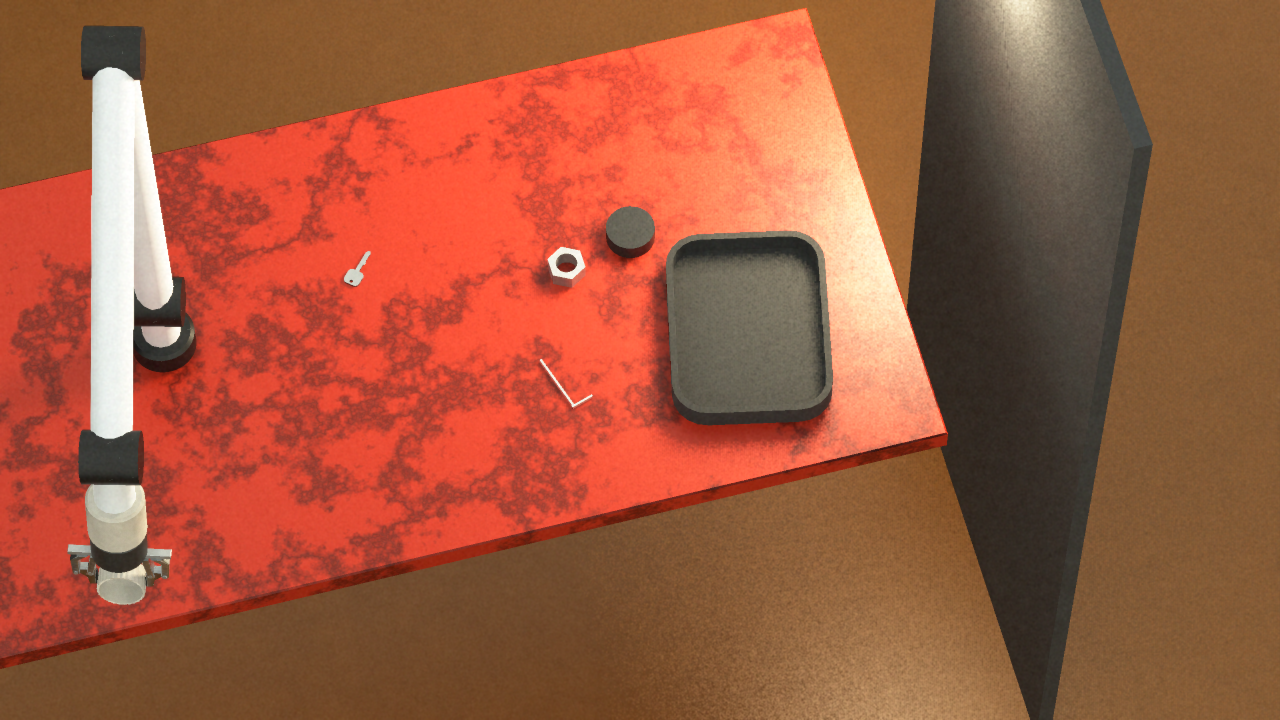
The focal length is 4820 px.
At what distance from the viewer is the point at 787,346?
545.7 centimetres

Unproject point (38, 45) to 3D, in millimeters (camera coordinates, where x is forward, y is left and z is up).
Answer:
(6724, 840, 439)

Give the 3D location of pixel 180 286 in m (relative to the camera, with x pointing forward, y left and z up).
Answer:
(5.352, 0.511, 0.082)

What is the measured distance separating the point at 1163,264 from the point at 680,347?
4.216 ft

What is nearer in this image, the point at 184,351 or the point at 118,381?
the point at 118,381

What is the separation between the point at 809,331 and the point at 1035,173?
31.2 cm

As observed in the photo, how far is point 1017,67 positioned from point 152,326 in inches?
39.73

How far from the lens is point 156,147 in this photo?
6644mm

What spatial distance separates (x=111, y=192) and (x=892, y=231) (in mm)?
1878

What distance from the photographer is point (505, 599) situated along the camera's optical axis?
248.52 inches

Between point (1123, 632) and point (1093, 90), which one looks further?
point (1123, 632)

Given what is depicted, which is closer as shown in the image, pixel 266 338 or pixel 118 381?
pixel 118 381

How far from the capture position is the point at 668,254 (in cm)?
548.5

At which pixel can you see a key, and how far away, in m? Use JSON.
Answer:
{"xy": [356, 273], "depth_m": 5.505}

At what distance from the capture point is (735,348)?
17.901 feet

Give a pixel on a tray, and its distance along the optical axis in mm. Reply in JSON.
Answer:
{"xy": [748, 328], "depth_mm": 5469}

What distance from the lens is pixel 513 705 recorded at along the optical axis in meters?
6.240

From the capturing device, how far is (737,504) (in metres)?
6.378

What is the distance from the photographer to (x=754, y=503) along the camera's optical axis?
6378 mm
